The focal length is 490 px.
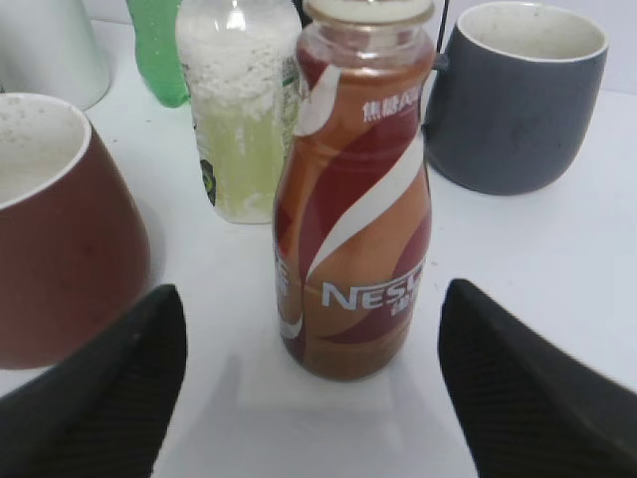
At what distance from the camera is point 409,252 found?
155mm

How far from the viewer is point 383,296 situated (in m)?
0.161

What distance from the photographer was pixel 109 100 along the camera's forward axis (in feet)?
1.196

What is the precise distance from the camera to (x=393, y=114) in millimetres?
127

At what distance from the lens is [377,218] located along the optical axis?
143 mm

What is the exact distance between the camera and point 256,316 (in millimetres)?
222

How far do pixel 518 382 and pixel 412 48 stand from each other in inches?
3.10

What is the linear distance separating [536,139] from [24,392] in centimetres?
24.7

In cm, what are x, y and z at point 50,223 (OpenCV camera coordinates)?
(-9.0, 0.1, 16.5)

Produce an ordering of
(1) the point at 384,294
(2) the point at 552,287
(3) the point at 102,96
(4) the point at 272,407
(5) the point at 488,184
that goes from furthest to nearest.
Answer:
(3) the point at 102,96
(5) the point at 488,184
(2) the point at 552,287
(4) the point at 272,407
(1) the point at 384,294

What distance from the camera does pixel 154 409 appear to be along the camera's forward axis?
97mm

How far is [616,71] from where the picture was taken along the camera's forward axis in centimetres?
36.6

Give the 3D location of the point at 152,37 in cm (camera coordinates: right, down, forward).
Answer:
(-11.0, -12.0, 32.3)

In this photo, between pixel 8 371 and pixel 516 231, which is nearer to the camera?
pixel 8 371

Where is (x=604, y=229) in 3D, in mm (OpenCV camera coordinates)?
(153, 5, 265)

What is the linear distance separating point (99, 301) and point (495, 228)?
197 mm

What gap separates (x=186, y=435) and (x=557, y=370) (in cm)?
14.9

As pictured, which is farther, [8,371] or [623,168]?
[623,168]

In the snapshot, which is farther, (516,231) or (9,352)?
(516,231)

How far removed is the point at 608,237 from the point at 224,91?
21.1 centimetres

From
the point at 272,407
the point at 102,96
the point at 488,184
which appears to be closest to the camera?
the point at 272,407

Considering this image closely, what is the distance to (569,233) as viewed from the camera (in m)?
0.263
